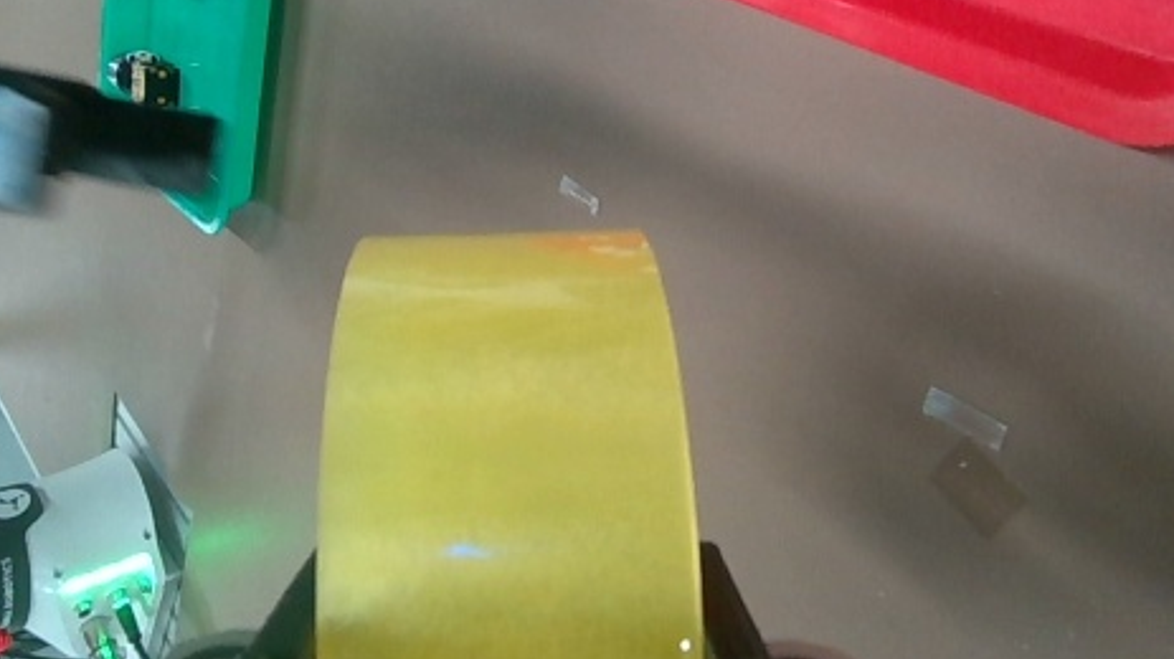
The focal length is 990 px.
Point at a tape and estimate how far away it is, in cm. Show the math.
Location: (513, 652)
Edges: (320, 543), (695, 532)
Size in pixels = sqrt((695 - 320)^2 + (543 - 532)^2) = 375 px
Real size ≈ 4.9 cm
Depth = focal length * real size / size in pixels = 990 * 4.9 / 375 = 12.9 cm
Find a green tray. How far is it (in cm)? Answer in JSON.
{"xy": [209, 24], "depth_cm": 75.3}
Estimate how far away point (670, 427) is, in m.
0.134
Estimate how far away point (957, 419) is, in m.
0.353
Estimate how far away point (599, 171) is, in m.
0.473
